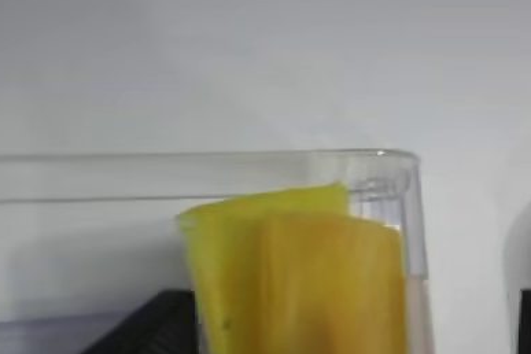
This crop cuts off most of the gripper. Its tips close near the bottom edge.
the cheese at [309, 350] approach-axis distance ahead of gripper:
2.6 cm.
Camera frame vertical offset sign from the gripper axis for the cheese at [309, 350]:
Down.
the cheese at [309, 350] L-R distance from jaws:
Left 1.2 cm.
